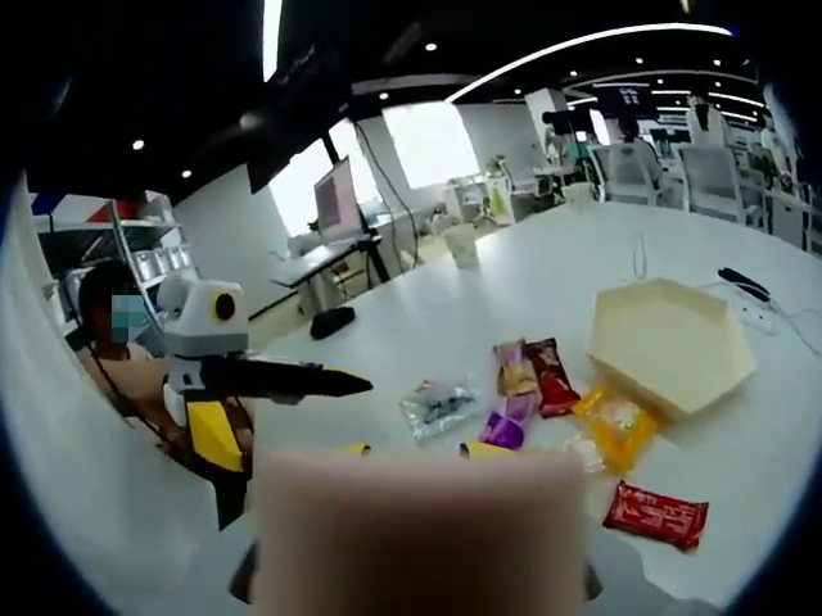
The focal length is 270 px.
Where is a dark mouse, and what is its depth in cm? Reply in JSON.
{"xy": [333, 320], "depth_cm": 51.4}
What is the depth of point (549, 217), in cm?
75.9
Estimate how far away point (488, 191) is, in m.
3.690
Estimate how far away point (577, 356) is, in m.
0.251
